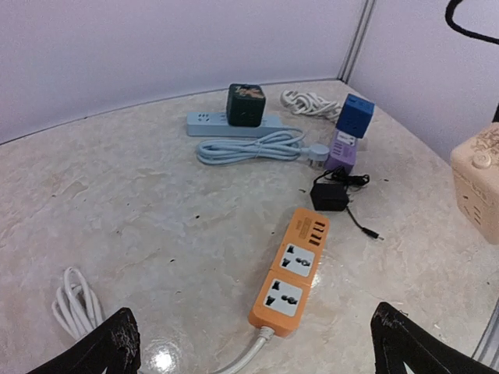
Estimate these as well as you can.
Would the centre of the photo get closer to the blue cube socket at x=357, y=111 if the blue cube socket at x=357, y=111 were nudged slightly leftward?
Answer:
yes
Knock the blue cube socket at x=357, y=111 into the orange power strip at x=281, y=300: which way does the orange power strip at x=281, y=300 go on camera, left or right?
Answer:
left
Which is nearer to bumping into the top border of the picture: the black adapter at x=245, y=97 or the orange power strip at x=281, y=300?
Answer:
the black adapter
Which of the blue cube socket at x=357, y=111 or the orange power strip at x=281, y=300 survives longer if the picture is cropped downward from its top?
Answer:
the orange power strip
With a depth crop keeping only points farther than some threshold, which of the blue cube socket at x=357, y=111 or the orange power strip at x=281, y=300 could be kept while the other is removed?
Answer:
the blue cube socket
